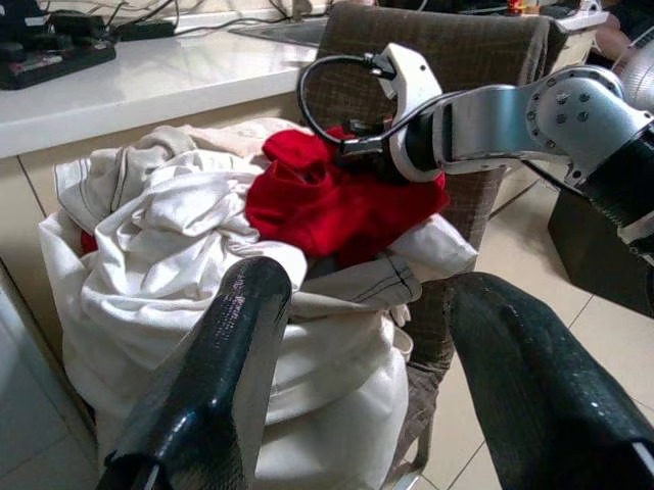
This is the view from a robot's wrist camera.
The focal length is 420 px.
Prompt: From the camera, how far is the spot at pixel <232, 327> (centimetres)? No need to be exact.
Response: 7 centimetres

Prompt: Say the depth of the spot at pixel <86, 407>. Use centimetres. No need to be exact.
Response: 38 centimetres

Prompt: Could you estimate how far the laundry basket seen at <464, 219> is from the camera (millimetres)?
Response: 555 millimetres

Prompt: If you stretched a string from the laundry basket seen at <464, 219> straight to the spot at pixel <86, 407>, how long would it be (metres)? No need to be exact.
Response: 0.48 metres

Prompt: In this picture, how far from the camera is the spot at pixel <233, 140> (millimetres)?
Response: 443 millimetres

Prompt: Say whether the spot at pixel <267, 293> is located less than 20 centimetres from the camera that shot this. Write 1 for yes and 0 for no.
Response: 1

